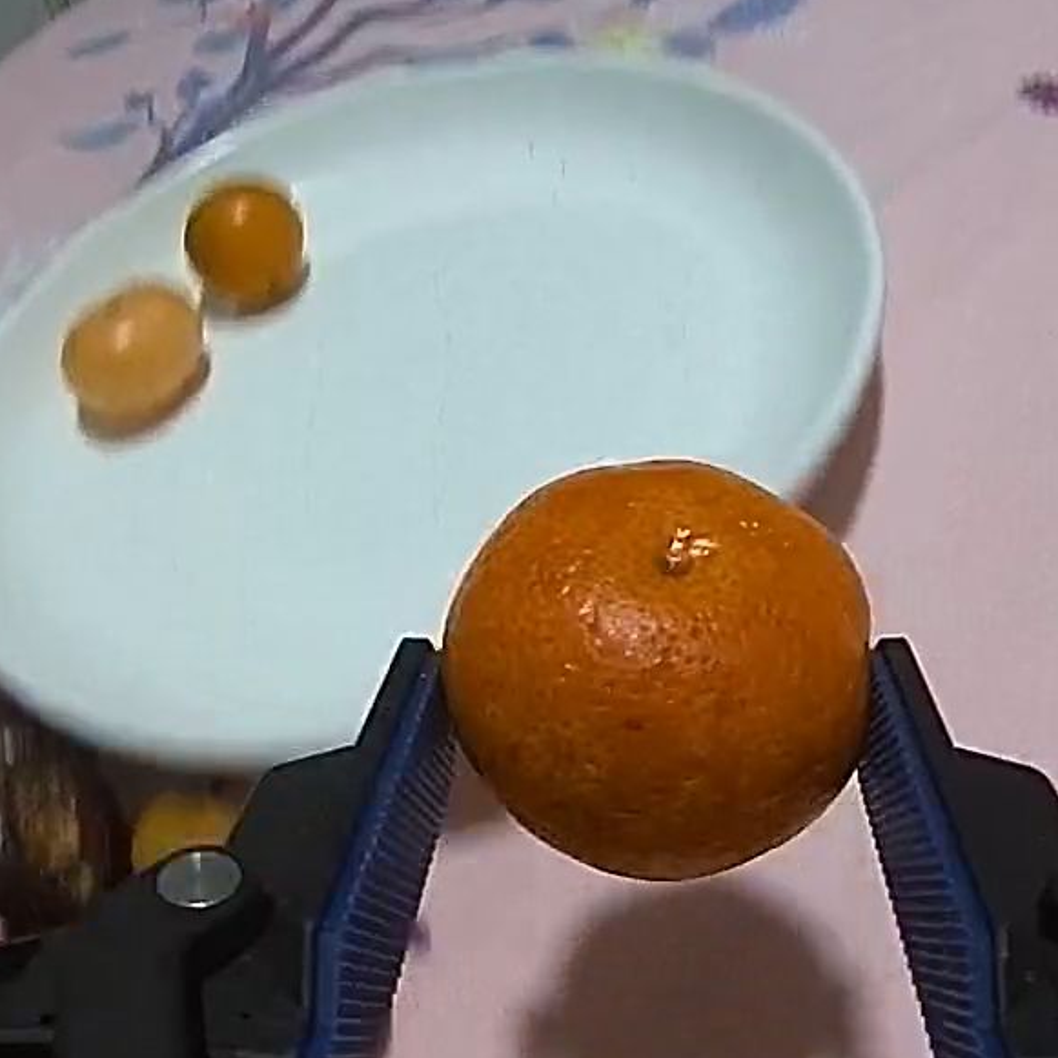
For my lab report, what is the width of the orange?
Options: 0.04 m | 0.08 m
0.04 m
